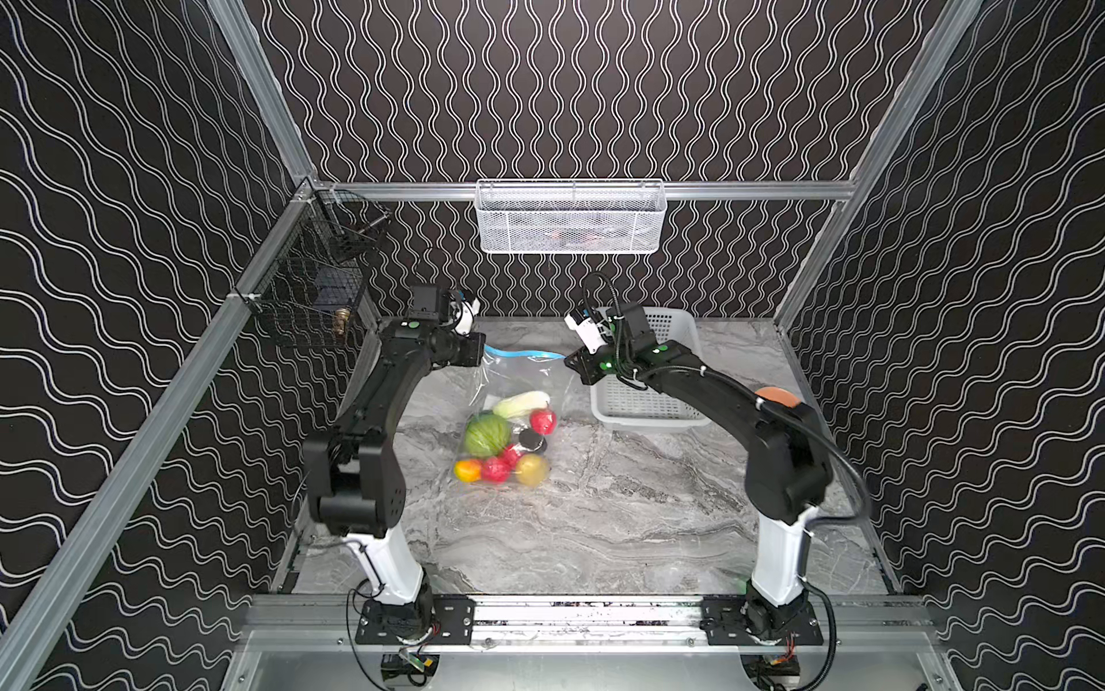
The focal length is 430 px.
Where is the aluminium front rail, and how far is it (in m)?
(880, 624), 0.772 m
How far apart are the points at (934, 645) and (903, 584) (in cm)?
11.3
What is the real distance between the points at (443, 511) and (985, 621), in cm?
92.5
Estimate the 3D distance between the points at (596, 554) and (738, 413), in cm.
44.1
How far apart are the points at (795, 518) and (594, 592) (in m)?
0.416
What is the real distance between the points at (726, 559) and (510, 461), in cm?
45.9
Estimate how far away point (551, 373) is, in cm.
90.2
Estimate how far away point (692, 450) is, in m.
0.978
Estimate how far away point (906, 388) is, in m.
0.812
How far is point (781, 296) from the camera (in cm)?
120.1
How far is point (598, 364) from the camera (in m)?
0.804
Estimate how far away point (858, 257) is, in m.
0.964
